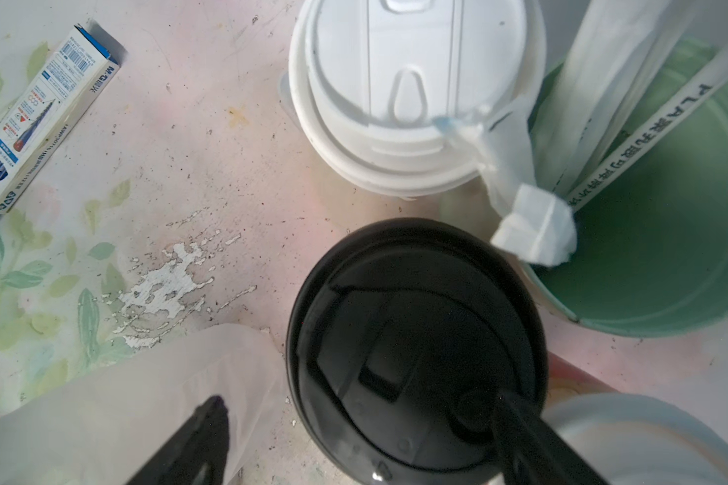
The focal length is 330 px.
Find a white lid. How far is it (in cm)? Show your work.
Position in the image: (414, 17)
Edges: (306, 0), (510, 98)
Span in pixels = √((510 - 306)² + (98 - 0)²) = 226 px
Real span ≈ 7.6 cm
Distance from the camera = focal length × real span / span in pixels = 330 × 7.6 / 226 = 11.1 cm
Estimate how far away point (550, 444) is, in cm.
7.2
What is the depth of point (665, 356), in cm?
26.1
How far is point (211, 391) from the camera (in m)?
0.20
